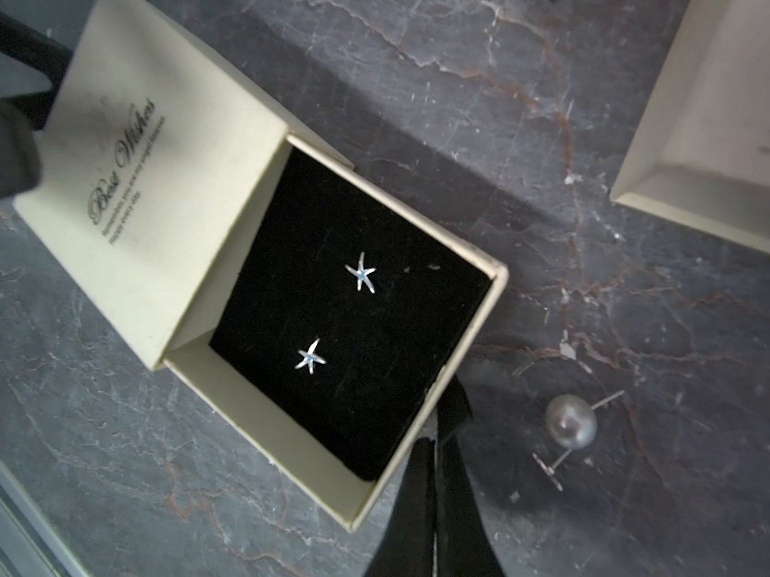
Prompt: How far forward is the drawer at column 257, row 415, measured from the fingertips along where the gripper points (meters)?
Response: Around 0.018 m.

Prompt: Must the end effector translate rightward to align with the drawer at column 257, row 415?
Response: Nope.

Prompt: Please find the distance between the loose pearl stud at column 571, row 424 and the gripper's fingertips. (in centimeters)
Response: Around 4.1 cm.

